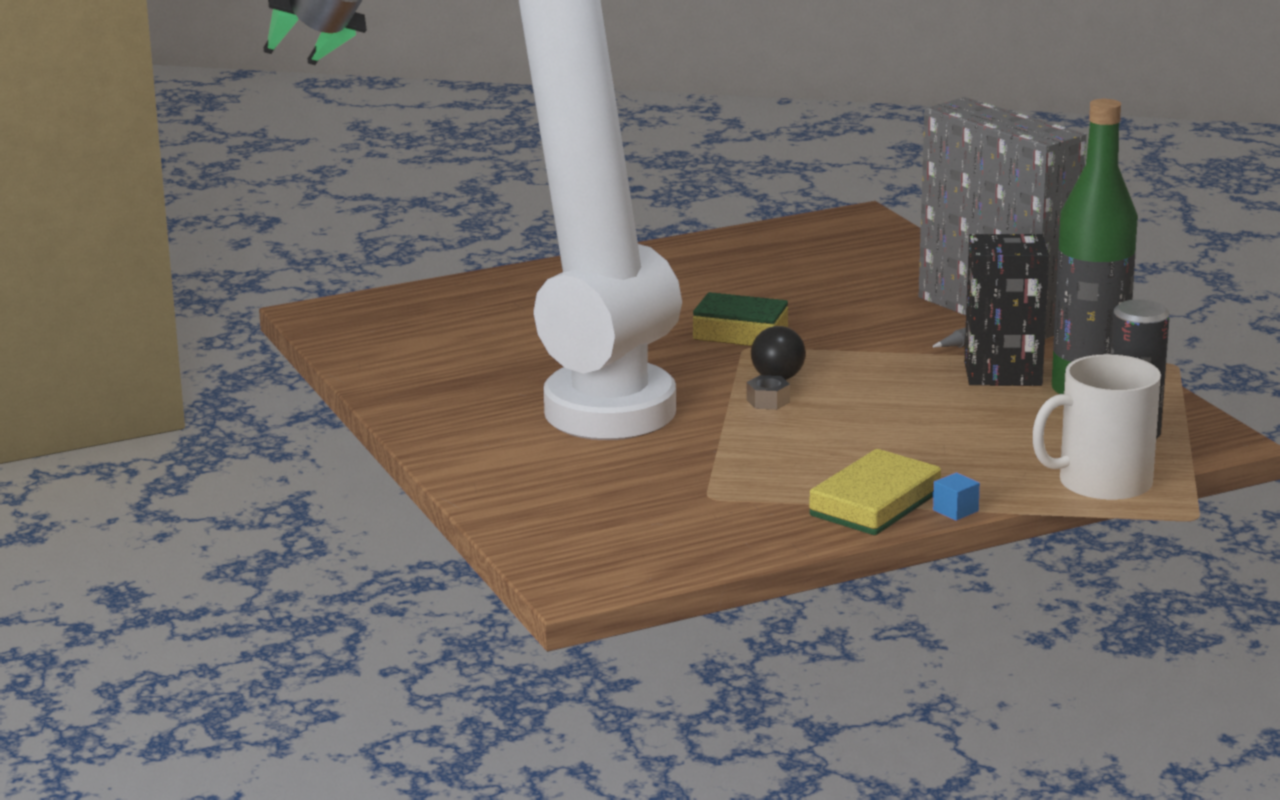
Tell me the distance between the camera and the nut at x=768, y=392. Measure in meters. Return JSON. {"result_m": 2.7}
If I'm looking through this camera, how far away is the box at x=1006, y=309? Measure in meters. Return JSON. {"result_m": 2.7}
Camera-to-sponge at x=736, y=317 range? Measure in meters. Return JSON. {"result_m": 2.8}
Work out how far point x=655, y=304 is from the sponge at x=736, y=317. Measure in meters. Return JSON. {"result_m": 0.2}
Could you estimate how far point x=701, y=789 is from the camera? Measure in meters. Return JSON. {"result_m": 3.5}
what depth is point x=462, y=184 at
Measure in meters. Return JSON. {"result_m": 5.7}
From where this photo was taken, how far away is point x=1070, y=282? Measure in meters. Return JSON. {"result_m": 2.6}
Can you estimate how far point x=827, y=343 is from the box at x=1006, y=309? Measure in meters. Return JSON. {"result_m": 0.2}
